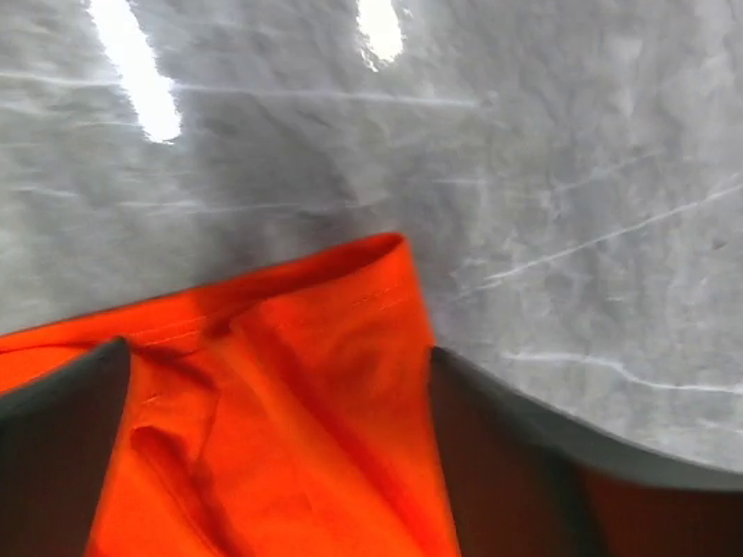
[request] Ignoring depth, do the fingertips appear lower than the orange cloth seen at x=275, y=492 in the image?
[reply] No
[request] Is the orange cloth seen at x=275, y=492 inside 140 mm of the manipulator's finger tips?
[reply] Yes
